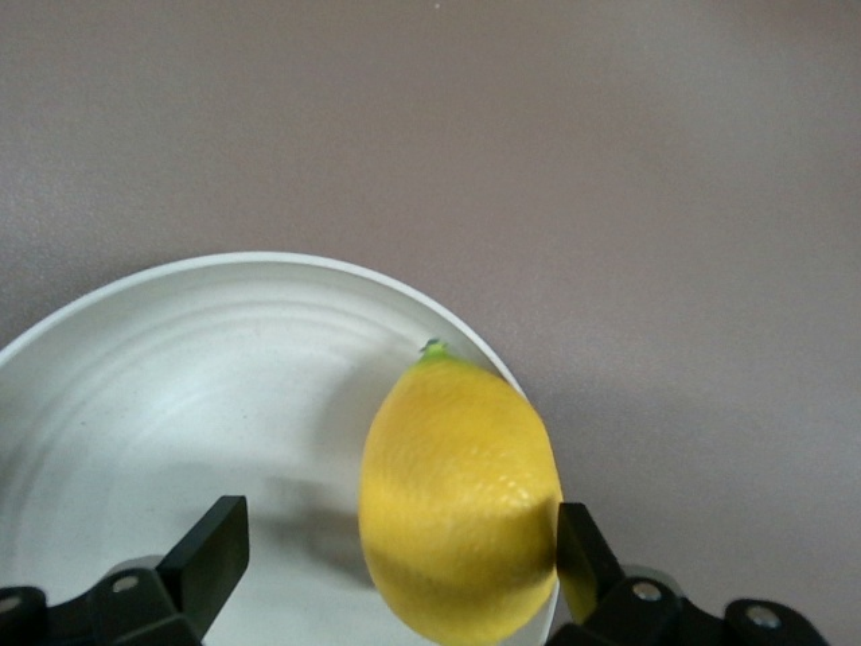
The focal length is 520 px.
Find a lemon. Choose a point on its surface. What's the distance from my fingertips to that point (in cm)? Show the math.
Where the fingertips would meet: pixel (402, 525), depth ~ 16.4 cm
Lemon: pixel (458, 499), depth ~ 13.3 cm
Forward = object depth - fingertip depth = 13.3 - 16.4 = -3.1 cm
Right of the fingertips ~ 1.6 cm
Down from the fingertips ~ -1.8 cm
Straight-line distance = sqrt(forward**2 + right**2 + down**2) = sqrt((-3.1)**2 + 1.6**2 + (-1.8)**2) = 3.9 cm
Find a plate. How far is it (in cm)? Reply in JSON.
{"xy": [160, 403], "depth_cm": 16.1}
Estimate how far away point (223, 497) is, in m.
0.145
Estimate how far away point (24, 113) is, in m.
0.161
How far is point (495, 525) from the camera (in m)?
0.132
